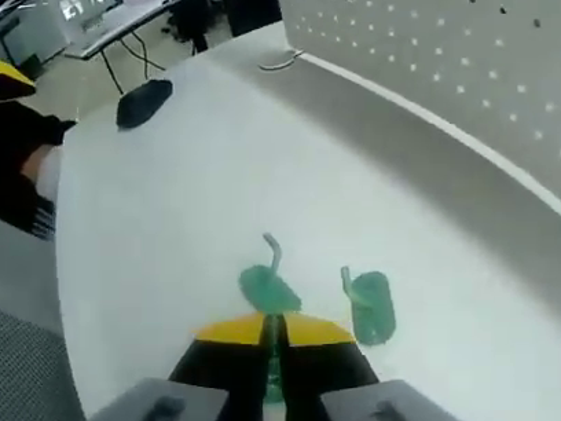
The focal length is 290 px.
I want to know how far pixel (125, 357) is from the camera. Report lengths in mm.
164 millimetres, roughly.
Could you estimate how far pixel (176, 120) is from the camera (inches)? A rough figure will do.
Approximately 13 inches.
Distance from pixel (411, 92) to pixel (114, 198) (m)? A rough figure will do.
About 0.31 metres apart.
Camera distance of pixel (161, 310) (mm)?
Looks like 184 millimetres.
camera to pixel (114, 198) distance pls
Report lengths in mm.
Around 262 millimetres.
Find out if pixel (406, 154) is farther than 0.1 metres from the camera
yes
